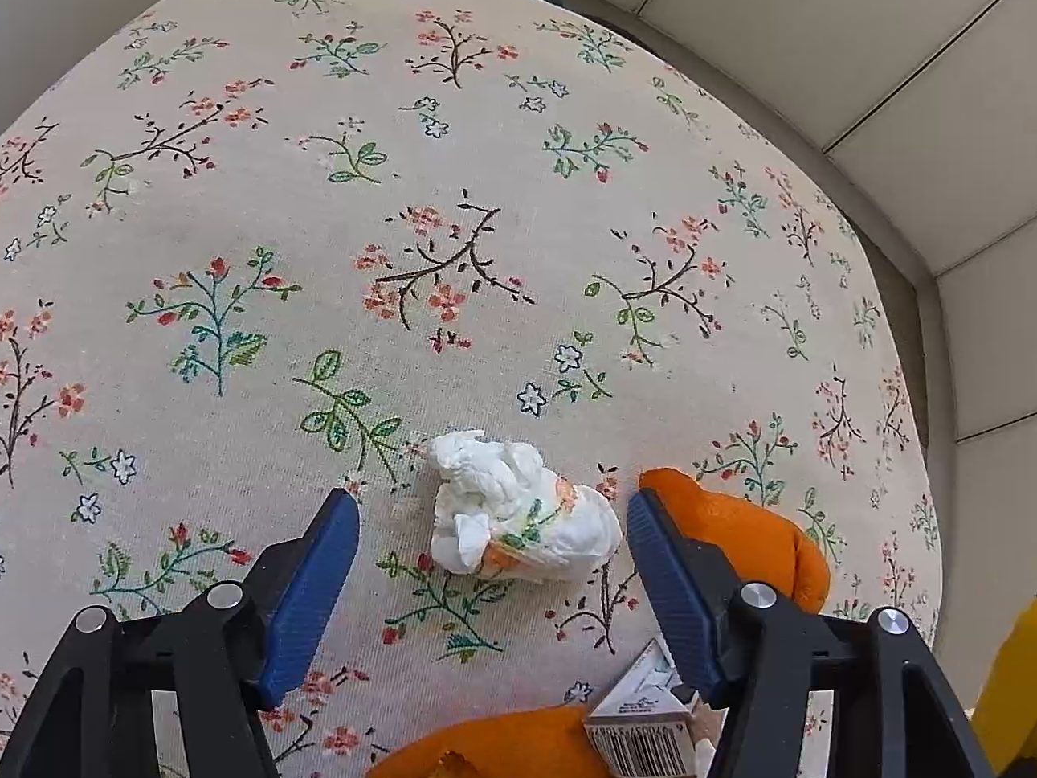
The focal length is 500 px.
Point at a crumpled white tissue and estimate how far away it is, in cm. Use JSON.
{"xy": [520, 522], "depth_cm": 11.8}
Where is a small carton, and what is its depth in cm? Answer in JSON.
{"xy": [650, 743], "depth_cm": 9.5}
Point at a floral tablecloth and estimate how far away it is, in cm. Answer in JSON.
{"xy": [257, 213], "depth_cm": 14.3}
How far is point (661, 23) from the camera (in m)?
0.610
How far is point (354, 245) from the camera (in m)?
0.149
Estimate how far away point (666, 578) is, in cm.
8.6
